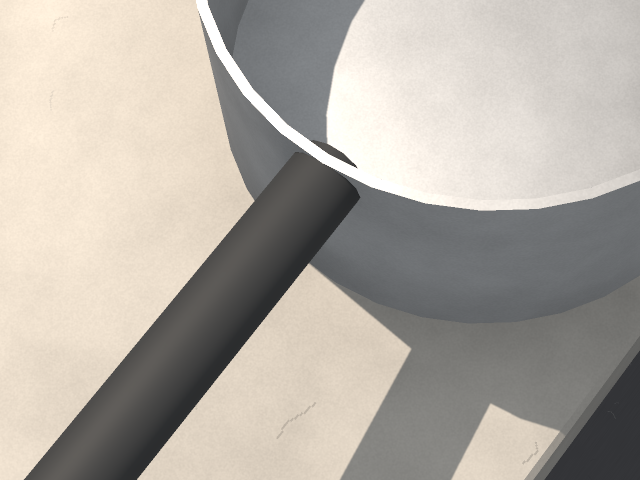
The spot at (305, 105) is at a depth of 65.7 centimeters.
The distance between the lens and the spot at (632, 265) is 62.0 centimeters.
The distance from the camera to the spot at (51, 269) comes out to 64.3 centimeters.
The spot at (257, 183) sits 62.3 centimeters from the camera.
From the lens, the spot at (476, 54) is about 66.2 centimeters away.
In this image, the depth of the spot at (366, 24) is roughly 66.7 centimeters.
